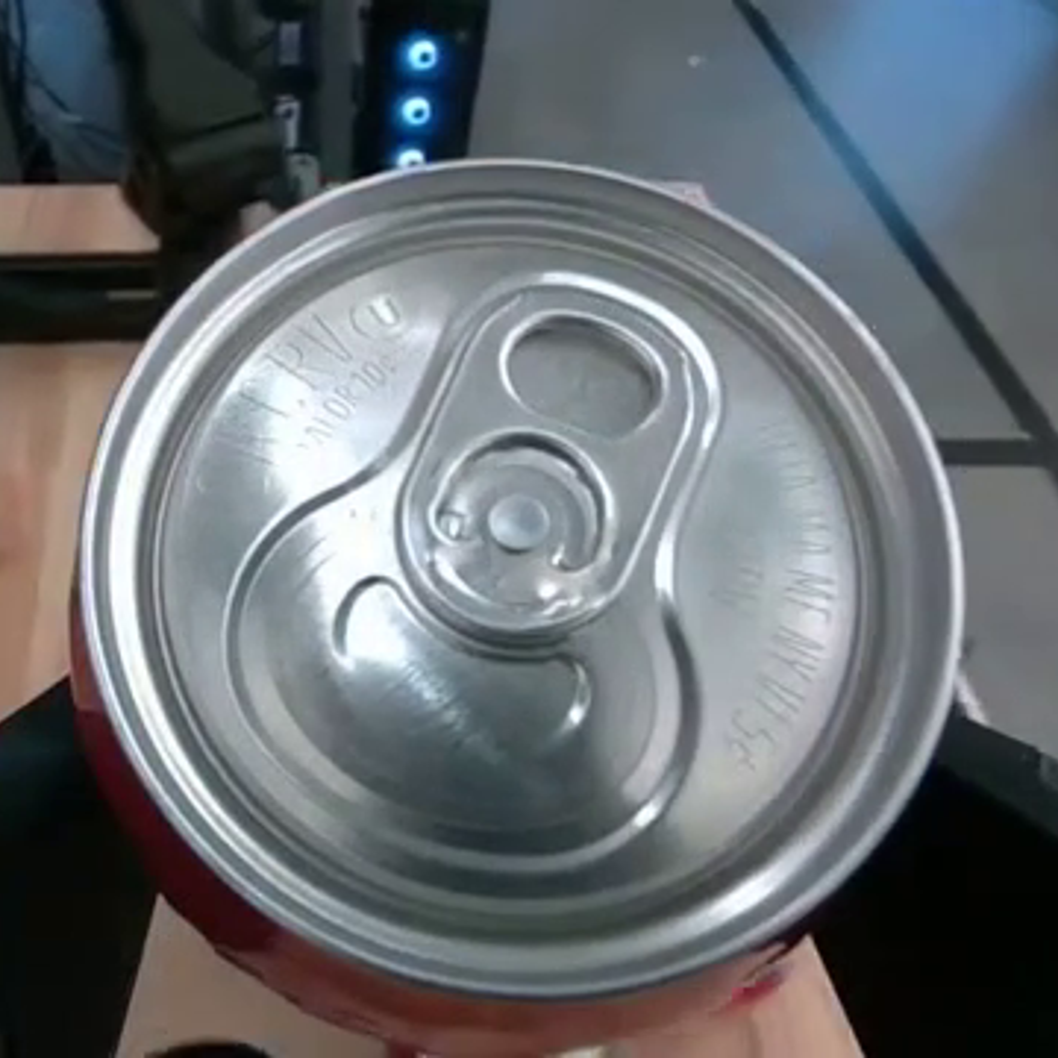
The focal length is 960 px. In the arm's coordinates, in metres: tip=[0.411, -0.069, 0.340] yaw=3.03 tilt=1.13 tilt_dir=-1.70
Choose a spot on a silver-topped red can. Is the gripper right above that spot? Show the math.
Silver-topped red can: pixel (515, 615)
Spot straight below the gripper: (487, 683)
Gap right in the image ≈ -0.004 m
Gap up in the image ≈ -0.025 m (measured in the arm's xy plane; from this camera angle, the point appears above the landing spot)
Image right, in the arm's axes = (cos(yaw), sin(yaw)) = (cos(3.03), sin(3.03)) = (-0.994, 0.111)
Image up, in the arm's axes = (-sin(yaw), cos(yaw)) = (-0.111, -0.994)
Move = gap right × image right + gap up × image up = -0.004 × (-0.994, 0.111) + (-0.025) × (-0.111, -0.994) = (0.007, 0.024) m
Target = tip + move = (0.411, -0.069) + (0.007, 0.024) = (0.418, -0.045) m
Distance to move = √(0.007² + 0.024²) = 0.025 m
Lined up (within 0.02 m)? 0.025 ≥ 0.02, so no
